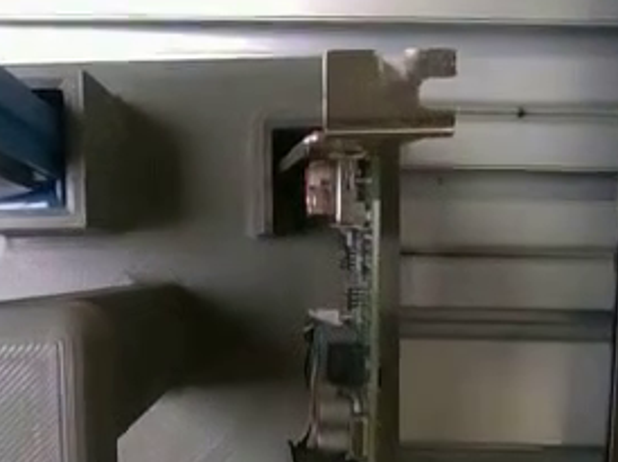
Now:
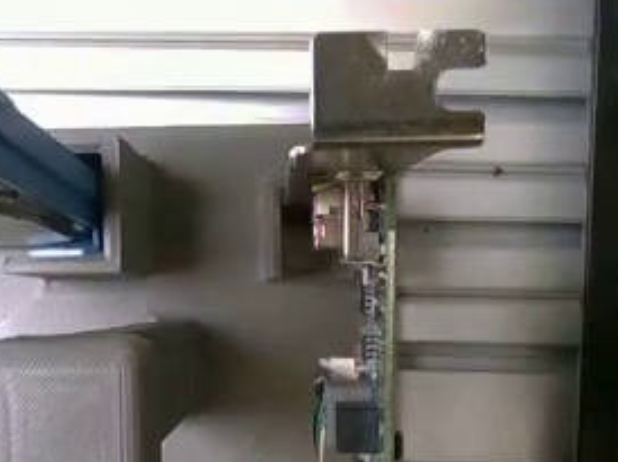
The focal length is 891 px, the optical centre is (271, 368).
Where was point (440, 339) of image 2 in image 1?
[452, 303]
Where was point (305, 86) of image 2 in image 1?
[301, 18]
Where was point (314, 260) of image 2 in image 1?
[309, 219]
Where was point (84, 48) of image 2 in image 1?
out of view
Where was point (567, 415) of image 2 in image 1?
[596, 389]
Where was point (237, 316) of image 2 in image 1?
[225, 278]
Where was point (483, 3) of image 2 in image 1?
out of view
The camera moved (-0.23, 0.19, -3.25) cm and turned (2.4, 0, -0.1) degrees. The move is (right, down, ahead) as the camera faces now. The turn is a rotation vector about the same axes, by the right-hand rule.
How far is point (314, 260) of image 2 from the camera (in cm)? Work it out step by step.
Match in image 1: (309, 219)
Lens distortion: small
Corrected for the turn = (309, 219) rotated by (-2.4, 0, 0.1) degrees = (309, 257)
Shift in x = 309 - 314 = -5 px, too small to triangulate
Depth by eye ≈ 27.6 cm
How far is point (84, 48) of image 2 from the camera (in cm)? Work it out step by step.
Match in image 1: out of view, so can't triangulate
Depth by eye ≈ 28.7 cm
